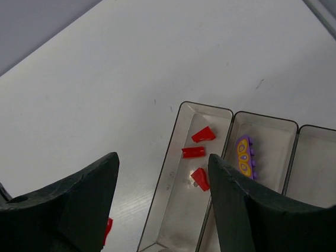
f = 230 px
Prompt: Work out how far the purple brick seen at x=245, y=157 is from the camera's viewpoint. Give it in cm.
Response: ~31.9 cm

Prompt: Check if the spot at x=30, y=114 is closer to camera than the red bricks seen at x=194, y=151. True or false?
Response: false

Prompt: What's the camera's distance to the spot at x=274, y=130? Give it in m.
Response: ~0.344 m

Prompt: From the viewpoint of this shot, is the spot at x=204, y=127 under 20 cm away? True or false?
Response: false

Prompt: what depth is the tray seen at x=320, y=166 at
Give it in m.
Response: ~0.313 m

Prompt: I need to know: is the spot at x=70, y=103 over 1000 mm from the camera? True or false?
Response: false

